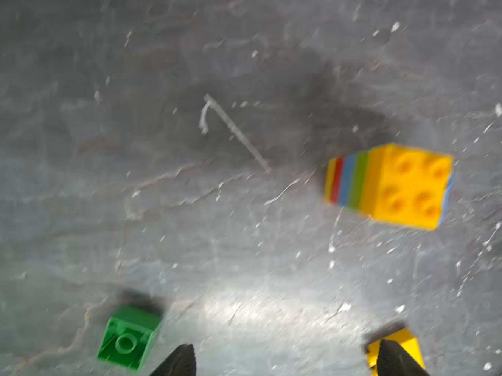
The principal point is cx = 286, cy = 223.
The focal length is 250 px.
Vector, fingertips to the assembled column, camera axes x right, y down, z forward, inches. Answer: (1.8, -2.5, 0.7)
